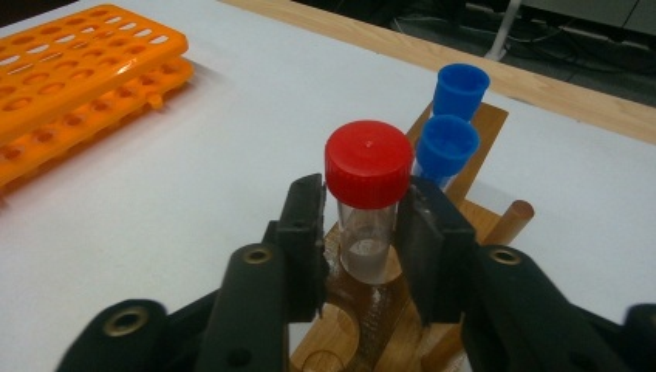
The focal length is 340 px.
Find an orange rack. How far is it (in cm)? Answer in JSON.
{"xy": [95, 65], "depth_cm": 25.7}
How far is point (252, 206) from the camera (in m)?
0.230
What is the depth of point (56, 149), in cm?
24.1
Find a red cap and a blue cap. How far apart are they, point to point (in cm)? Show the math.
Red cap: at (367, 146), depth ~ 6.7 cm
Blue cap: at (447, 146), depth ~ 9.7 cm
Difference across the image ~ 2.7 cm
Depth difference = 9.7 - 6.7 = 3.0 cm
Total distance = sqrt(difference across the image**2 + depth difference**2) = sqrt(2.7**2 + 3.0**2) = 4.0 cm
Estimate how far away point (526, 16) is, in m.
1.756
